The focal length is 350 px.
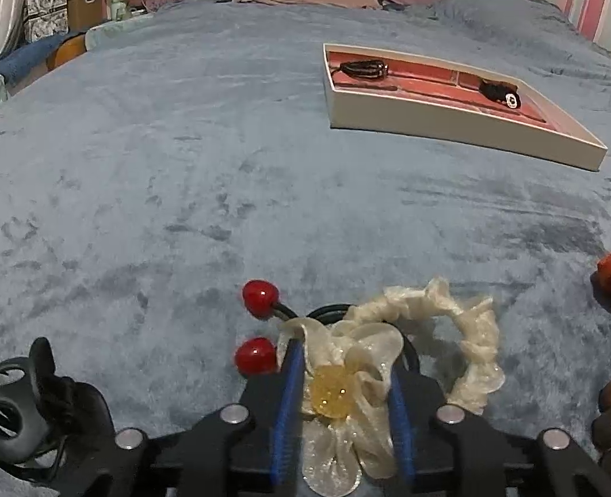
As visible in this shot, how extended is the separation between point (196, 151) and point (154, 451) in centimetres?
23.5

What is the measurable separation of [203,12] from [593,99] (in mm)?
1148

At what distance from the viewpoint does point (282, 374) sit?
0.095 m

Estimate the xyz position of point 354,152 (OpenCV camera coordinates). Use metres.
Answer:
(0.038, -0.075, 0.269)

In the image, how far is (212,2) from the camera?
1.224 m

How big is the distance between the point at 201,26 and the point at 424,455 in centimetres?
98.9

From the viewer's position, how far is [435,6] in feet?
4.433

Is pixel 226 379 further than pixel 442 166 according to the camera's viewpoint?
No

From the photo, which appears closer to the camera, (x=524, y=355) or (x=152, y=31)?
(x=524, y=355)

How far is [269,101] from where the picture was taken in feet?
1.136

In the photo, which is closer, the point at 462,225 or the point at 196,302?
the point at 196,302

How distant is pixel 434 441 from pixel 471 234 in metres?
0.160

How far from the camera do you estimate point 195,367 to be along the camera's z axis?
0.134 meters

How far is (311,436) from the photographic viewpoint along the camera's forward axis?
4.32 inches

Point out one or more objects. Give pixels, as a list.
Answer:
- cream flower scrunchie (386, 367)

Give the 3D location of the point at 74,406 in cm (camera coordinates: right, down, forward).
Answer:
(-8.7, 5.7, 10.1)

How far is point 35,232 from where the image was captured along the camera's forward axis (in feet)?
0.615

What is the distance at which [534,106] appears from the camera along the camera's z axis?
433 mm
